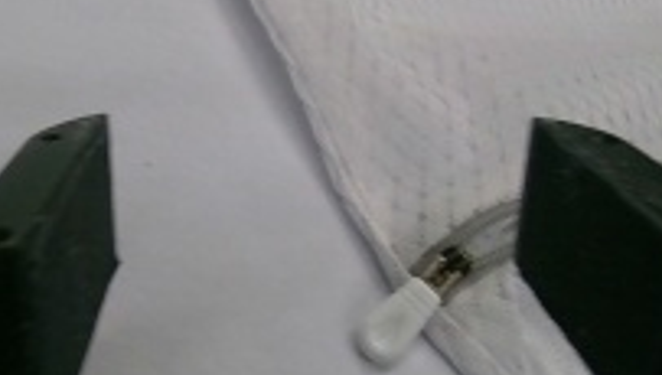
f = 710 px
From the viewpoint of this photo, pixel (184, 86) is 7 inches away.
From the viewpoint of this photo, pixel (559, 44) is 10 inches away.
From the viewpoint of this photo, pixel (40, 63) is 7 inches away.
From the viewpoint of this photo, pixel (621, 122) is 10 inches away.
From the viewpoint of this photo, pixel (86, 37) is 7 inches away.
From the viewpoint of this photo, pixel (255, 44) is 8 inches away.
